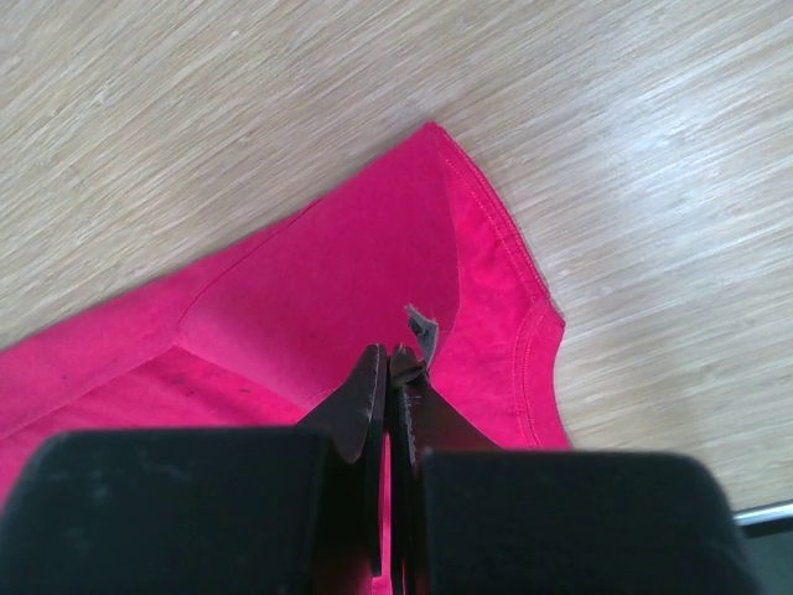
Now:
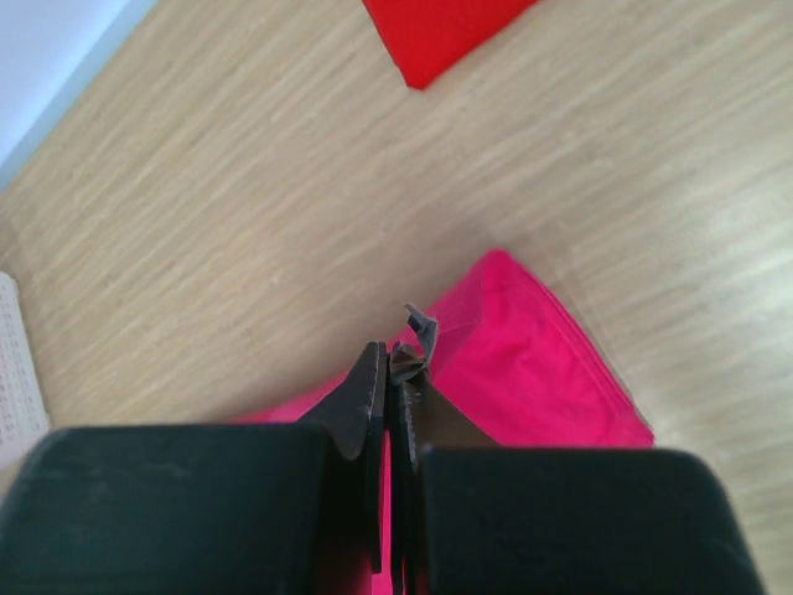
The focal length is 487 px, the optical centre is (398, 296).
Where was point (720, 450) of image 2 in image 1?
[603, 284]
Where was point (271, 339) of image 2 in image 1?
[108, 178]
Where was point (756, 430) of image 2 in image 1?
[639, 263]
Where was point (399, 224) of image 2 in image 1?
[259, 21]
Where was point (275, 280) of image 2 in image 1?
[101, 100]
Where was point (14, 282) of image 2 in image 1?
out of view
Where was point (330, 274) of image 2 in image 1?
[173, 91]
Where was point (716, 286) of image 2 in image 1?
[622, 107]
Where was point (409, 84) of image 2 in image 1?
out of view
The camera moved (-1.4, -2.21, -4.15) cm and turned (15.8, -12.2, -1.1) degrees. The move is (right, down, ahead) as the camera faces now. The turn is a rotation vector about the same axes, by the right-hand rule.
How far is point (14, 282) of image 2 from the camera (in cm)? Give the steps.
Match in image 1: out of view, so can't triangulate
Estimated depth ≈ 53.5 cm
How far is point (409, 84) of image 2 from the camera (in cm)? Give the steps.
Match in image 1: out of view, so can't triangulate
Estimated depth ≈ 32.6 cm
